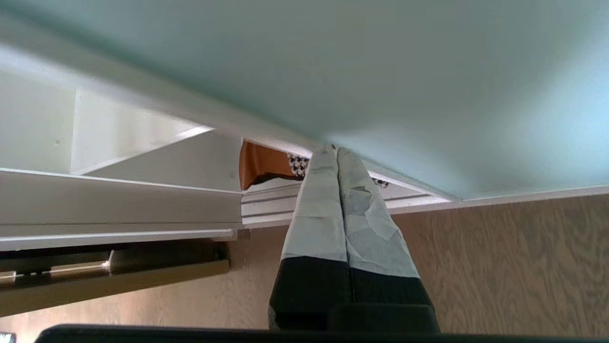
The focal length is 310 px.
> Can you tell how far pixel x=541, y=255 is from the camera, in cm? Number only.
60.9
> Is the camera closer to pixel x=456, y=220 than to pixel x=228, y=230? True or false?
true
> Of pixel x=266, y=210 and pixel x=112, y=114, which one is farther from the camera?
pixel x=266, y=210
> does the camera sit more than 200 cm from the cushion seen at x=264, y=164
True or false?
false
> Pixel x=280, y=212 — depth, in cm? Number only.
87.2
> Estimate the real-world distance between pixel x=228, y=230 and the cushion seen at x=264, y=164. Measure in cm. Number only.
28.5
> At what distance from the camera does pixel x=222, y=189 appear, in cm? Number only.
87.3
